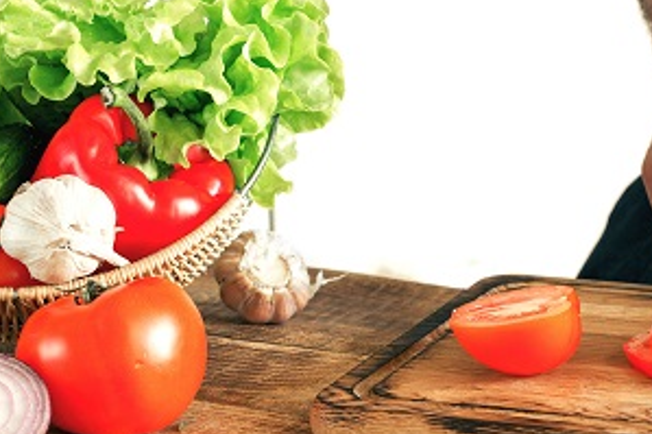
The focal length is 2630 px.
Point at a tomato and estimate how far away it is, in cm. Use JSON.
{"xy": [118, 358], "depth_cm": 133.8}
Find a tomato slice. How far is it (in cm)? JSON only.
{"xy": [520, 328], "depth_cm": 139.0}
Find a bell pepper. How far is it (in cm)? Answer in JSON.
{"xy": [134, 175], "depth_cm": 145.7}
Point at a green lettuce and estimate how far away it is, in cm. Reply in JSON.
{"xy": [149, 62], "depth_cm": 146.0}
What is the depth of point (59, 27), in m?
1.461
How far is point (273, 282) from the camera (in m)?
1.546
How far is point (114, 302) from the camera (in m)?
1.351
